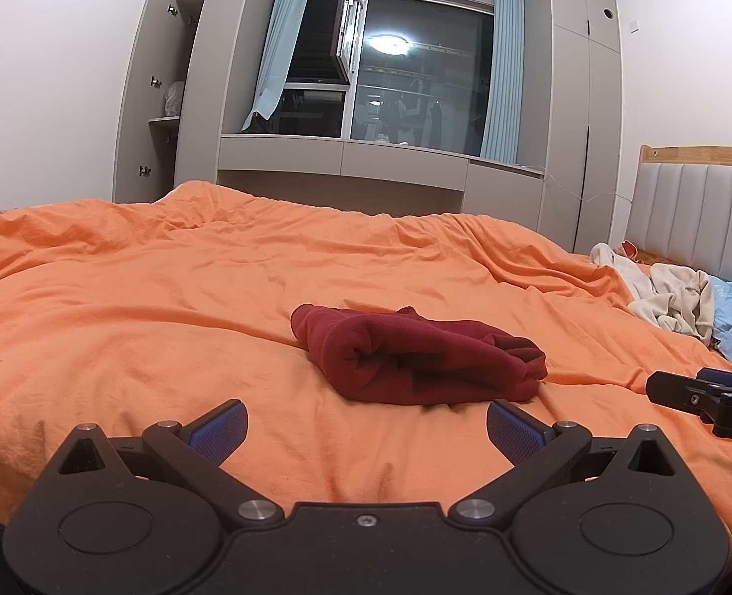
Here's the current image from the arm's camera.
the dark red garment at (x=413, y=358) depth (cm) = 27.8
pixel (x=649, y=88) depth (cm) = 142.3
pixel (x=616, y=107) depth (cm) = 171.6
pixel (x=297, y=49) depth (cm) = 217.8
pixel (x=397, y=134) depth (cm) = 260.4
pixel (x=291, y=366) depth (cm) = 27.4
